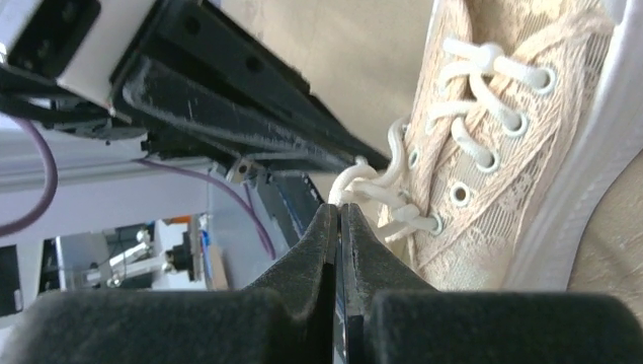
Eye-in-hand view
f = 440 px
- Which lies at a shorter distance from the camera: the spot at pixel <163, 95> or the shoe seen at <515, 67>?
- The shoe seen at <515, 67>.
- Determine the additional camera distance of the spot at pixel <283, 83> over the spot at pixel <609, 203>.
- ~1.9 inches.
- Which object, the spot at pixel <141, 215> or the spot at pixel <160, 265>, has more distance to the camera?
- The spot at pixel <160, 265>.
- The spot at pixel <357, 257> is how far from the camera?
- ~3.7 inches.
